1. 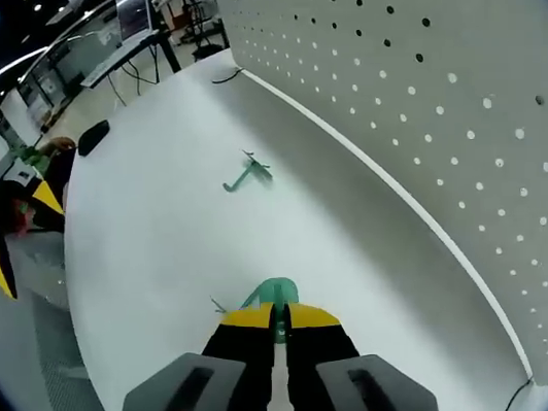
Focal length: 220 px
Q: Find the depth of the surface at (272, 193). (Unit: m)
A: 0.210
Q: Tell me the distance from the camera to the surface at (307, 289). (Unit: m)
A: 0.161
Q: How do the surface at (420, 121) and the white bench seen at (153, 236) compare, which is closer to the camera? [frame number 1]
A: surface at (420, 121)
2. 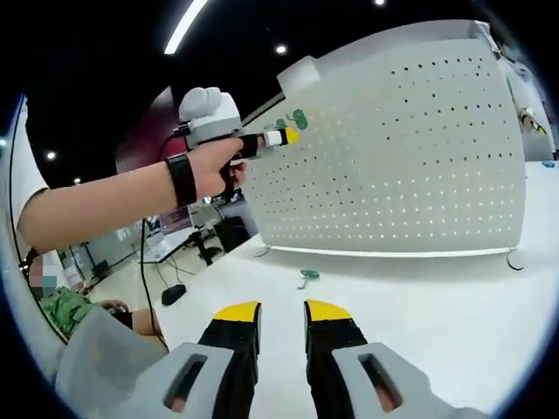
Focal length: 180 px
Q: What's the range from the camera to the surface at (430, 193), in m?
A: 0.233
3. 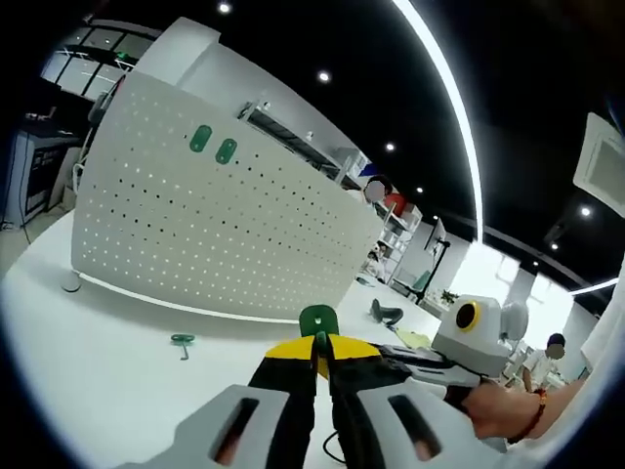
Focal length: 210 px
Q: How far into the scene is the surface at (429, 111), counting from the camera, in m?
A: 2.086
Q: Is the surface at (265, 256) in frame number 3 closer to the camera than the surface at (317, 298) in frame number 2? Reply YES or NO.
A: NO
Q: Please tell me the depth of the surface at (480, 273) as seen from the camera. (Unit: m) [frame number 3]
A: 4.135
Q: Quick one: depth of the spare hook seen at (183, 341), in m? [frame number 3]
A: 0.260
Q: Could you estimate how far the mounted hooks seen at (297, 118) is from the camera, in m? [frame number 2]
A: 0.340
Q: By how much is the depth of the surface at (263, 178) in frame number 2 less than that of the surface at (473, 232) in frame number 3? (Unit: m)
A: 3.972
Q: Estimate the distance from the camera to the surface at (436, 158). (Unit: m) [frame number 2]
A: 0.204
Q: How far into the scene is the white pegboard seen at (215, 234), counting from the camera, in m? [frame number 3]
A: 0.336
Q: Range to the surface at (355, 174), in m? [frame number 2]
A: 0.316
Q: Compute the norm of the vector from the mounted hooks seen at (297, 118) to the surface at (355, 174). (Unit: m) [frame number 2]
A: 0.164
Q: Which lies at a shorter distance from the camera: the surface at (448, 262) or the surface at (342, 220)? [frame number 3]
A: surface at (342, 220)
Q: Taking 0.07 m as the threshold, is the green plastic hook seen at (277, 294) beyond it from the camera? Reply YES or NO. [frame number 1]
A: YES
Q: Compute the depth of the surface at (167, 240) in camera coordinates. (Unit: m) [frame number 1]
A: 0.203
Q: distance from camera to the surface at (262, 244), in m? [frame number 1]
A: 0.186
